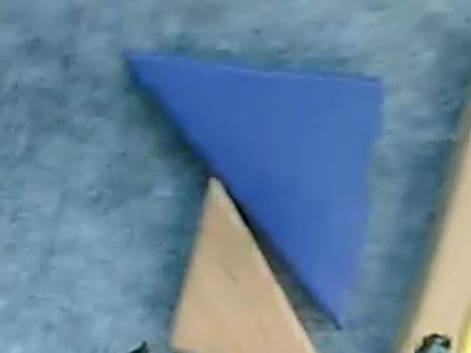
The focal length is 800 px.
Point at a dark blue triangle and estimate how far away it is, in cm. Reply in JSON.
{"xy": [284, 139], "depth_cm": 14.5}
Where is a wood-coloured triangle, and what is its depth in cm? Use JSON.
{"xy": [236, 318], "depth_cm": 15.2}
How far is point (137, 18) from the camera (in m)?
0.149
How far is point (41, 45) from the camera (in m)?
0.150
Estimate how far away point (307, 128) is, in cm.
14.5
